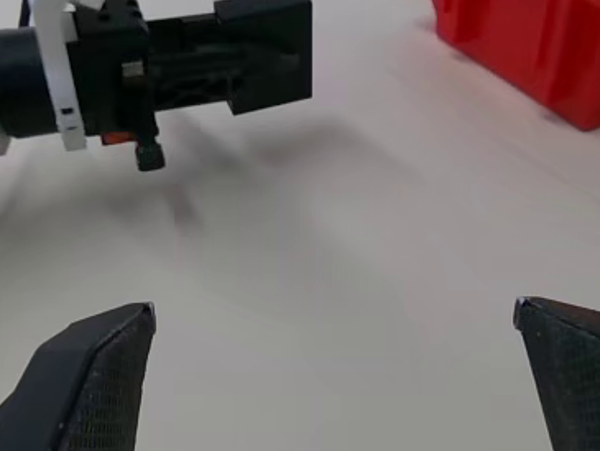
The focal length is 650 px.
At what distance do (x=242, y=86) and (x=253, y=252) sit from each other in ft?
0.28

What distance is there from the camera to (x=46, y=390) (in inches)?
2.69

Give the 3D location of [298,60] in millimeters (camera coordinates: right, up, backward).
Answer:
(-1, 81, -323)

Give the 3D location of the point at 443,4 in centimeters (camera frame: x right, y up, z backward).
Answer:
(8.8, 13.6, -41.2)

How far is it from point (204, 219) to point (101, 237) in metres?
0.05

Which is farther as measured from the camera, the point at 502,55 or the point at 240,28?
the point at 502,55

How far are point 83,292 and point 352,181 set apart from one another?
0.14 meters

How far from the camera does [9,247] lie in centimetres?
30.0

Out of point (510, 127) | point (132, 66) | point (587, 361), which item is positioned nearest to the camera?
point (587, 361)

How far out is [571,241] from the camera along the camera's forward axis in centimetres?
28.3

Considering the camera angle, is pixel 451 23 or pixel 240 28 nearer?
pixel 240 28

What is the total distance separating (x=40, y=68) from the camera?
10.73 inches

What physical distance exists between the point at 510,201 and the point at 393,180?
5.5 cm

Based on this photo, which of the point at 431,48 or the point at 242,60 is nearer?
the point at 242,60

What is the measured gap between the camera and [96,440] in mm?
71

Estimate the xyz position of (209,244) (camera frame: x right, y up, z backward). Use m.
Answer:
(-0.041, -0.009, -0.290)

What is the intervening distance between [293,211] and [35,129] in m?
0.12

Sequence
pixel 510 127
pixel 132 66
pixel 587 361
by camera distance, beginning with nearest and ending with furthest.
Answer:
1. pixel 587 361
2. pixel 132 66
3. pixel 510 127

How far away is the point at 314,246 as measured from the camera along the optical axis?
0.29m

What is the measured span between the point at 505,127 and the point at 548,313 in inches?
10.91

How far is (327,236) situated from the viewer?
0.29m

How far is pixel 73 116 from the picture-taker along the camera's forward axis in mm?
278

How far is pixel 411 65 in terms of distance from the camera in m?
0.41
